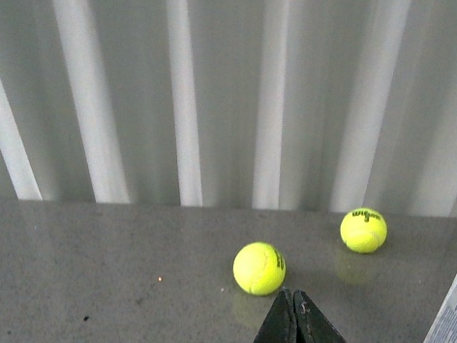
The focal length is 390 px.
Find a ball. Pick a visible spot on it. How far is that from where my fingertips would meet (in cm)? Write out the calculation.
Where the fingertips would meet: at (284, 306), depth: about 10.2 cm
Ball: at (258, 263), depth: about 48.3 cm
Forward = object depth - fingertip depth = 48.3 - 10.2 = 38.1 cm
Right of the fingertips: about 0.1 cm
Down from the fingertips: about 2.6 cm
Total distance = sqrt(forward^2 + right^2 + down^2) = sqrt(38.1^2 + 0.1^2 + 2.6^2) = 38.2 cm
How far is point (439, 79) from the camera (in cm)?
60.0
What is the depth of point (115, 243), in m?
0.596
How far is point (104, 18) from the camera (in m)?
0.552
